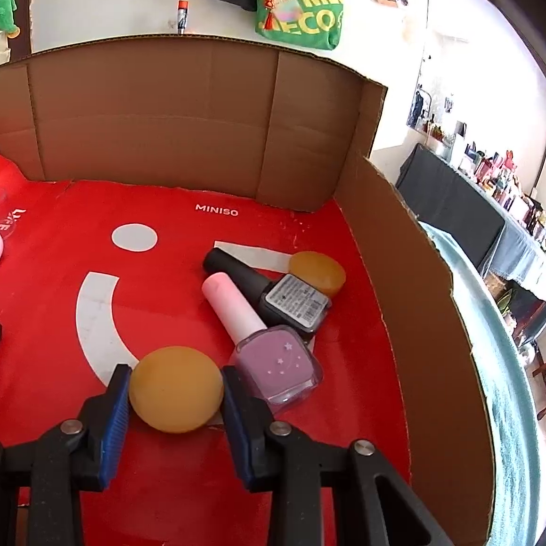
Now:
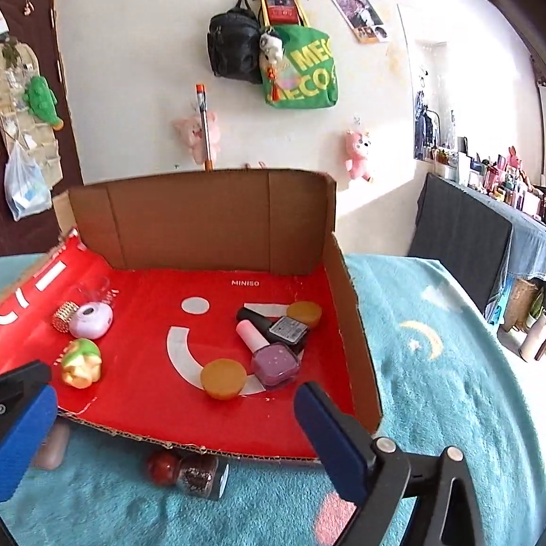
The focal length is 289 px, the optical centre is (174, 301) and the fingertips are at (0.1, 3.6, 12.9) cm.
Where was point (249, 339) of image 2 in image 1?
[228, 312]
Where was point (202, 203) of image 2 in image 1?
[165, 85]
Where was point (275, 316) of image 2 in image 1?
[269, 269]
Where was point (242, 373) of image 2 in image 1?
[213, 382]
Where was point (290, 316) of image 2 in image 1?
[297, 276]
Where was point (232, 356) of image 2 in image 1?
[193, 341]
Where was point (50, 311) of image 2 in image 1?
out of view
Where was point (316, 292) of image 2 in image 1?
[330, 241]
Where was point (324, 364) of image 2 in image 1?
[354, 372]
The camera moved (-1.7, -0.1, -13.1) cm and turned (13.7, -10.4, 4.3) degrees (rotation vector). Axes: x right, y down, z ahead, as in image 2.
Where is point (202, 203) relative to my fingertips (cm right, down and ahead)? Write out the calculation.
Match in image 1: (165, 85)
Lens distortion: too large to triangulate
Depth ~ 34.1 cm
Right of the camera ~ 3.4 cm
Down from the camera ~ -12.0 cm
From the fingertips = (right, down, depth) - fingertips = (3.4, -12.0, 34.1) - (0.1, 3.6, 12.9) = (3.3, -15.6, 21.2) cm
If I closed now, would that point be between the fingertips? no
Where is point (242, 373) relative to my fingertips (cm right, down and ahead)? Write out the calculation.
Match in image 1: (213, 382)
Lens distortion: small
With the camera's turn undone = (213, 382) rotated by (-13.7, 10.4, -4.3) degrees = (286, 464)
Parallax in y = 464 - 373 = 91 px
Pixels from centre = 464 - 301 = 163 px
Depth = (focal length * move down - pixels from centre * move ahead) / parallax = (289 * (-0.1) - 163 * (-13.1)) / 91 = (-28.9 - (-2135.3)) / 91 = 2106.4 / 91 = 23.1 cm
Right of the camera ~ 5.7 cm
Down from the camera ~ 6.0 cm
From the fingertips = (right, down, depth) - fingertips = (5.7, 6.0, 23.1) - (0.1, 3.6, 12.9) = (5.6, 2.4, 10.2) cm
If I closed now, would that point be between the fingertips? no
